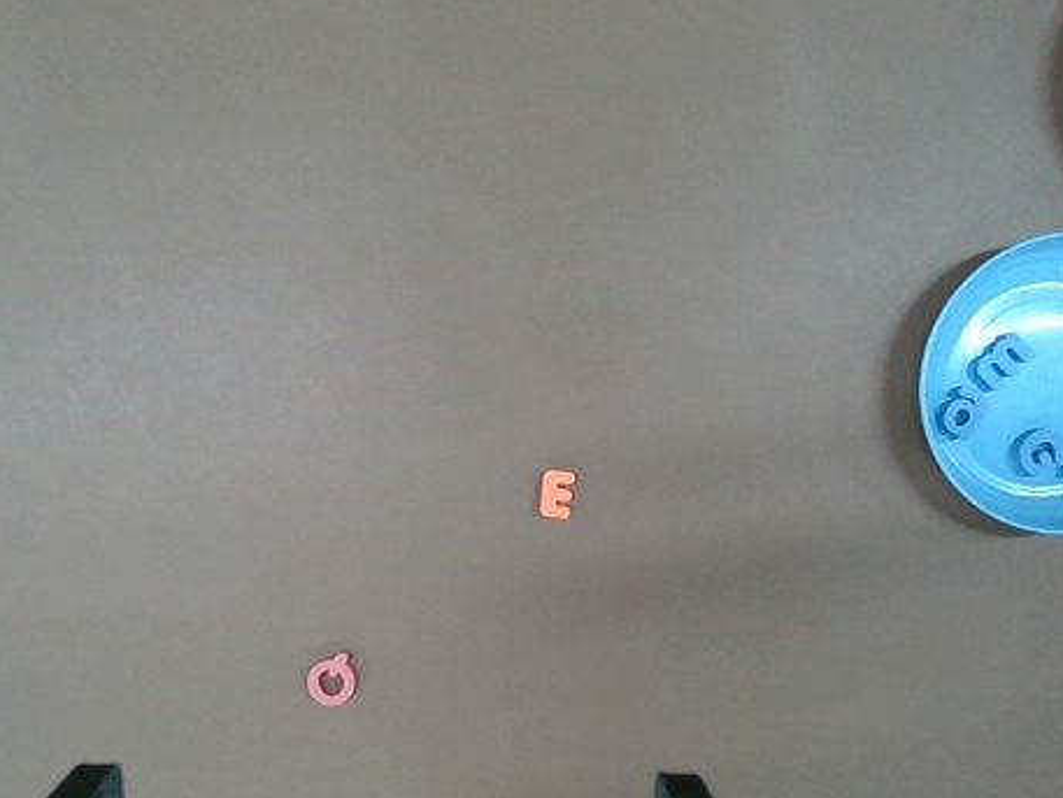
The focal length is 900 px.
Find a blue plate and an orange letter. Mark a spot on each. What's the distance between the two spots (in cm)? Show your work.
Blue plate: at (1052, 371), depth ≈ 60.4 cm
Orange letter: at (557, 499), depth ≈ 61.2 cm
Difference across the image ≈ 34.6 cm
Depth difference = 61.2 - 60.4 = 0.8 cm
Distance = sqrt(difference across the image^2 + depth difference^2) = sqrt(34.6^2 + 0.8^2) = 34.6 cm
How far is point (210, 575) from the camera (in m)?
0.622
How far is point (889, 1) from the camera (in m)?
0.591
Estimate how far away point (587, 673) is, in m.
0.628
